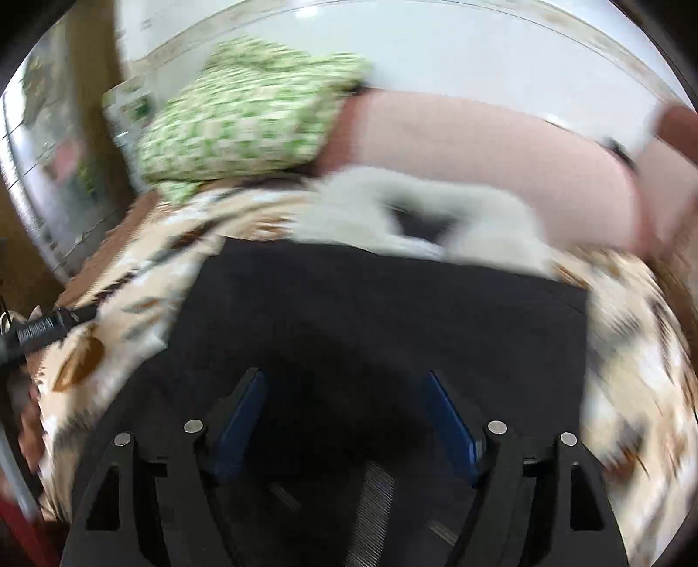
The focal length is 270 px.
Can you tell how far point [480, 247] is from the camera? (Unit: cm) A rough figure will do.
Estimated at 25 cm.
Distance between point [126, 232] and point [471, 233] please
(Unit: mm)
Approximately 682 mm.
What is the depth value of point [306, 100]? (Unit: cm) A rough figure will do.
Close to 36 cm.
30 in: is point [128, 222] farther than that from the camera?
No
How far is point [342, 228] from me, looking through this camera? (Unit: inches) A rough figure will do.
I'd say 11 in.
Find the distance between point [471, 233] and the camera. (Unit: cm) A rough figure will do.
Approximately 27 cm.
